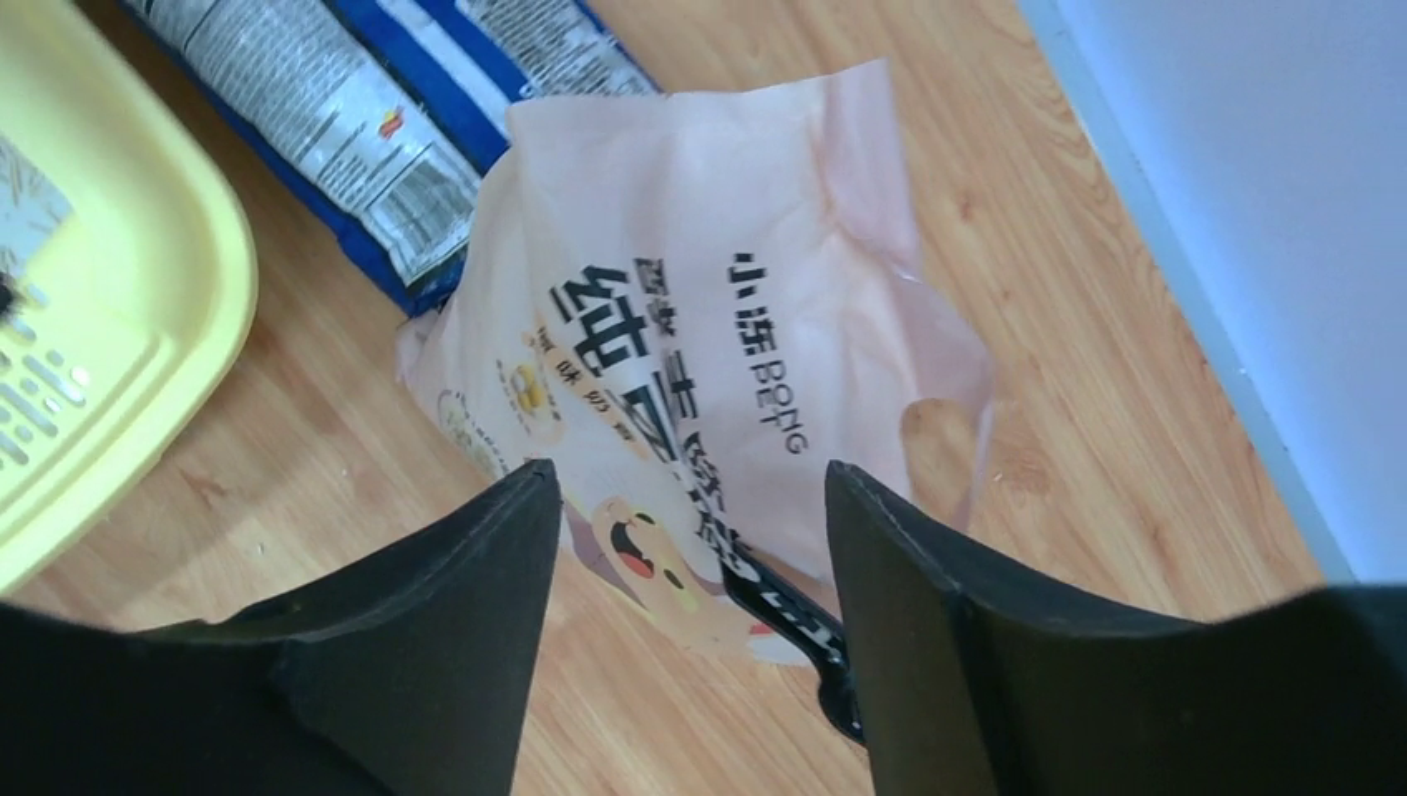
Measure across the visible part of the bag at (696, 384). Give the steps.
True span ≈ 19.5 cm
Edges: (665, 97), (726, 649)
Apparent span = √((726 − 665)² + (649 − 97)²) = 555 px
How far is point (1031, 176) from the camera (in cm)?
41.2
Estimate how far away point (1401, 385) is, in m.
0.390
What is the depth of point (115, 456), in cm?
25.3
